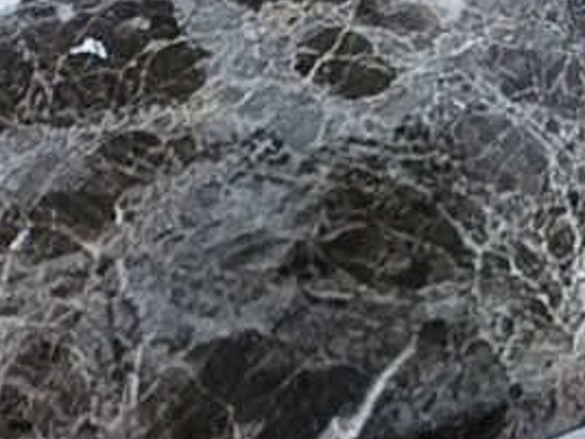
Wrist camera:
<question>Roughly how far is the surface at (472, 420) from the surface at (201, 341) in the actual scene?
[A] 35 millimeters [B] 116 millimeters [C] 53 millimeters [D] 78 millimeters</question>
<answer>[C] 53 millimeters</answer>
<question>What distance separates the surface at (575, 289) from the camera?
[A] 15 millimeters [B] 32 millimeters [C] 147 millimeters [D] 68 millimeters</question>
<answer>[C] 147 millimeters</answer>
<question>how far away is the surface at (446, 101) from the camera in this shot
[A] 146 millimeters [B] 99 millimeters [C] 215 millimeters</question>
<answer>[A] 146 millimeters</answer>
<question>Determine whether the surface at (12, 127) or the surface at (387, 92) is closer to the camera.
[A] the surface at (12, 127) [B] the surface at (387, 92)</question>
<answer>[A] the surface at (12, 127)</answer>
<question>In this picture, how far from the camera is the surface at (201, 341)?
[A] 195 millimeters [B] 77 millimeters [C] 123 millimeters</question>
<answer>[C] 123 millimeters</answer>
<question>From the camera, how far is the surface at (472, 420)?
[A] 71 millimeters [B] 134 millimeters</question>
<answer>[B] 134 millimeters</answer>
